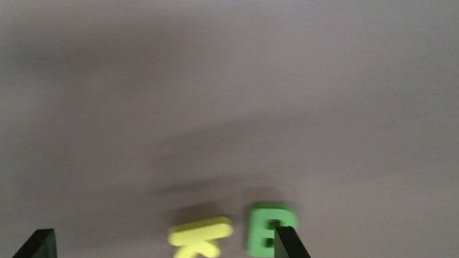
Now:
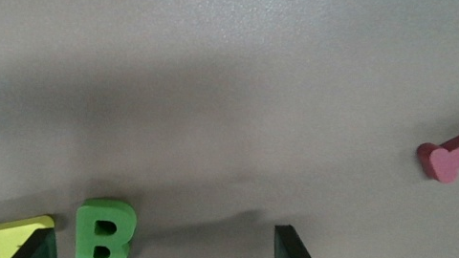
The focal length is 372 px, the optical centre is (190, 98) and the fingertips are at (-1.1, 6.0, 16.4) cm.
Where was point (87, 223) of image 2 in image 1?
[261, 220]
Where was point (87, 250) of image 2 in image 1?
[258, 241]
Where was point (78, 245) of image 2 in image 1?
[252, 237]
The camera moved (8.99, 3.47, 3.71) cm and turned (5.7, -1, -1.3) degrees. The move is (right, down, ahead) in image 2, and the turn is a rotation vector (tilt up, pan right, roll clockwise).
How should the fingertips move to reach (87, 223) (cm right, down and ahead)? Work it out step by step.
Match in image 1: (261, 220)
Lens distortion: small
Without the rotation = (261, 220) rotated by (-5.7, 1, 1.3) degrees = (267, 265)
Shift in x = 267 - 87 = 180 px
Pixels from centre = 267 - 190 = 77 px
Depth = (focal length × move right - pixels from centre × move ahead) / shift = (372 × 8.99 - 77 × 3.71) / 180 = (3344.28 - 285.67) / 180 = 3058.61 / 180 = 17.0 cm
Right of the camera = (x - centre x) × depth / focal length = (87 - 190) × 17.0 / 372 = -4.7 cm
Down from the camera = (y - centre y) × depth / focal length = (223 - 98) × 17.0 / 372 = 5.7 cm
From the fingertips = (right, down, depth) - fingertips = (-4.7, 5.7, 17.0) - (-1.1, 6.0, 16.4) = (-3.6, -0.3, 0.6) cm
Between the fingers? maybe
